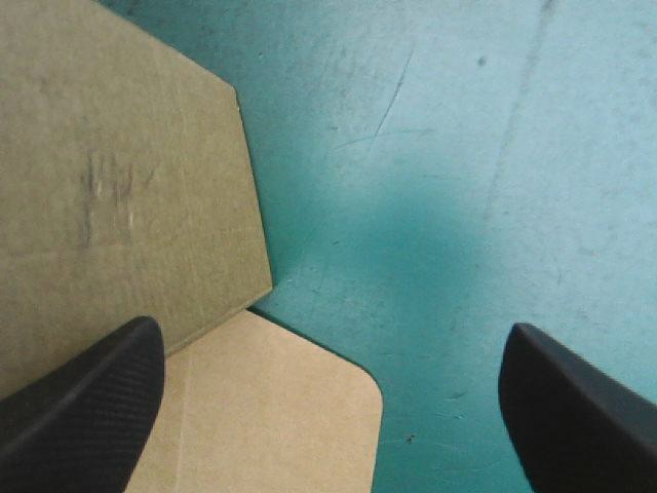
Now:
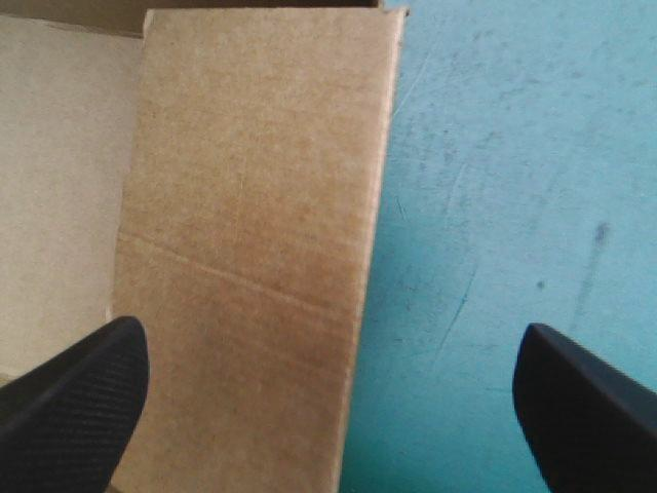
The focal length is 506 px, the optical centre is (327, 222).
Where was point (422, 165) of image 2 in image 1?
out of view
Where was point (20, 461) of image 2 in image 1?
on the gripper
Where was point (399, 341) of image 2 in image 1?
[334, 129]
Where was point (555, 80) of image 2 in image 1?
out of view
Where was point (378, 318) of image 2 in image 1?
[312, 107]
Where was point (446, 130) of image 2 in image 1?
out of view
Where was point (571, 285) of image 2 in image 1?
[515, 60]
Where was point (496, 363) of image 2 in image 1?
[433, 148]
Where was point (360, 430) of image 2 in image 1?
[295, 222]
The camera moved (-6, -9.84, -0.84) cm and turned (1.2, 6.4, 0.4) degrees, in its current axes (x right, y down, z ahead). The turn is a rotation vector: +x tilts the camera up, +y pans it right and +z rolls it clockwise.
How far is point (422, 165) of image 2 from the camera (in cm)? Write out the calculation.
In image 1: out of view, so can't triangulate
Depth by eye ~ 24.9 cm
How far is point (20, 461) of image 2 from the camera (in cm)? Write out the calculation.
In image 1: it moves with the camera, so can't triangulate
Depth by eye ~ 7.4 cm
